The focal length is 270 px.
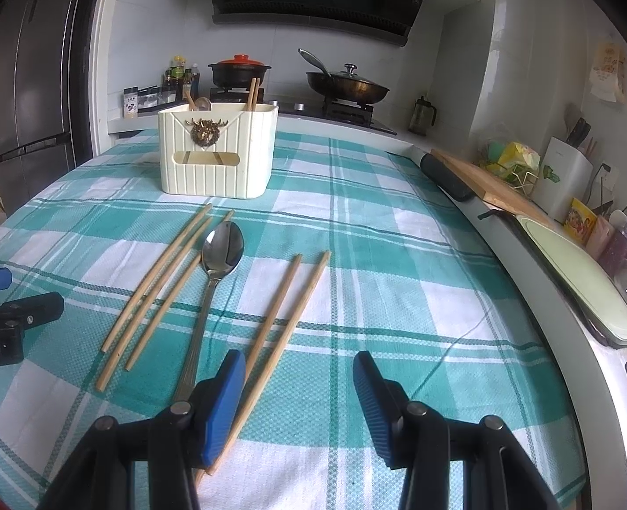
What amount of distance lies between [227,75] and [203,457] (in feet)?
3.660

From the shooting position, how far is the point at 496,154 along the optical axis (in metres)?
0.679

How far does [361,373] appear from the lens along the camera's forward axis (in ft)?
0.341

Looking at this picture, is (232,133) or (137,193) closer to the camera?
(232,133)

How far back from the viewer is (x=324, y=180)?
481 millimetres

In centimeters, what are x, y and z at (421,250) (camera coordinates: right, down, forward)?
(14.3, -0.8, 33.9)

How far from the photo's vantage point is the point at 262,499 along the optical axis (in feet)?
0.321

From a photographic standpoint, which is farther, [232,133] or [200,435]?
[232,133]

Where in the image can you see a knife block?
[562,178]

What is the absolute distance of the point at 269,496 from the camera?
0.100 metres

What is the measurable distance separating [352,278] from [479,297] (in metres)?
0.165

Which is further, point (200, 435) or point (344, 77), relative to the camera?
point (344, 77)

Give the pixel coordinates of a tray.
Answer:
(584, 283)

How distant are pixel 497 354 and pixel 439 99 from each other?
1203 millimetres

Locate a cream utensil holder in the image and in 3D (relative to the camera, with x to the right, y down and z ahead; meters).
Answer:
[219,151], at (-0.122, -0.140, 0.326)

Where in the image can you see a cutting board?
(487, 186)

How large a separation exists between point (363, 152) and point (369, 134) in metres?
0.085

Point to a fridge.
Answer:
[25, 90]

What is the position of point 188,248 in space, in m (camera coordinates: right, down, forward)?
(-0.127, -0.009, 0.256)

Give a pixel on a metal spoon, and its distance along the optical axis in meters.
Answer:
(221, 253), 0.244 meters

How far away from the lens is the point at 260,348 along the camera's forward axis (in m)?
0.181

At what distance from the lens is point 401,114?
1.194 meters

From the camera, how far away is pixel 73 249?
22.8 cm
